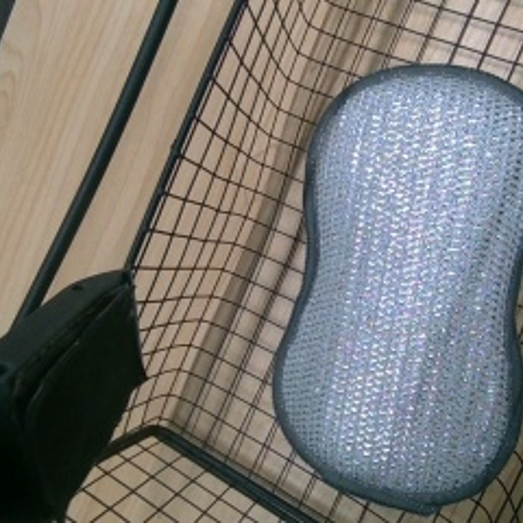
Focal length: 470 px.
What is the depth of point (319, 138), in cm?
20.3
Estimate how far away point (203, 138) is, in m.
0.238
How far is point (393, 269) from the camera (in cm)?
19.0
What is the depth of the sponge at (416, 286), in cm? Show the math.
Physical size ≈ 8.4 cm
Edge pixels: (306, 270), (515, 301)
Size in the image = √((515 − 306)² + (301 − 270)²) = 211 px
Distance = focal length × physical size / size in the image = 470 × 8.4 / 211 = 18.7 cm
